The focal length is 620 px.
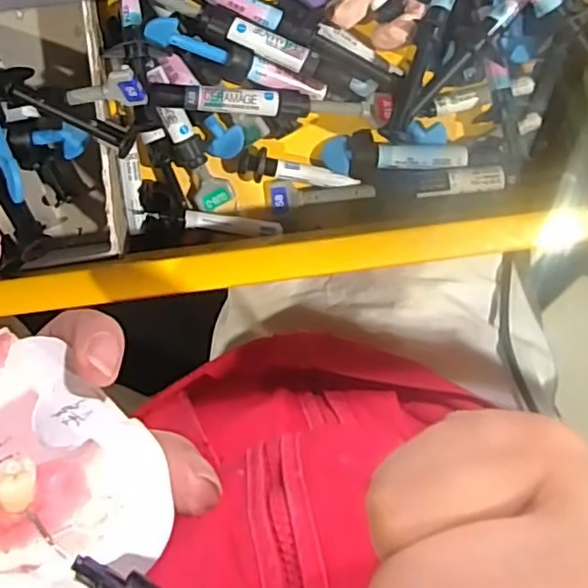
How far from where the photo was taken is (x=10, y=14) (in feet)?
0.930

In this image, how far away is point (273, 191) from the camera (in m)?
0.333

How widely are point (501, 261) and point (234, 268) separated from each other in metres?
0.213

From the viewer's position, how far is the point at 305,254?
288 mm

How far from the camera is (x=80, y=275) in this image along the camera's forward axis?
0.859 feet

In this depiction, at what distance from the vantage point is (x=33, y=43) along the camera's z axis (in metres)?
0.287

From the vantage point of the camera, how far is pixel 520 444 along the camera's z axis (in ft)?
0.476

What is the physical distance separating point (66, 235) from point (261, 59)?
13.5 centimetres

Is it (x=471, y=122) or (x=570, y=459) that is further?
(x=471, y=122)

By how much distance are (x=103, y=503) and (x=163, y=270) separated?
0.140m

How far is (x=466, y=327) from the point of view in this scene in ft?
1.371

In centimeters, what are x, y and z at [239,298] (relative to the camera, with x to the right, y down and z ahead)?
(-4.2, 0.0, 45.8)

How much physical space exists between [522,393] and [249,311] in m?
0.166

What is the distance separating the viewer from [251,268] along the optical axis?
0.934ft

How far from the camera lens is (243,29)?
11.33 inches

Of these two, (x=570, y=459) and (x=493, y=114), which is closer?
(x=570, y=459)

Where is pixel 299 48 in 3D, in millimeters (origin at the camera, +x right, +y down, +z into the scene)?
(3, -119, 293)

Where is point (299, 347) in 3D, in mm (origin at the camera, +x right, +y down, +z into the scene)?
(-1, 26, 366)

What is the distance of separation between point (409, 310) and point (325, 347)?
0.225 feet

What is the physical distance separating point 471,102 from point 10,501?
291 millimetres
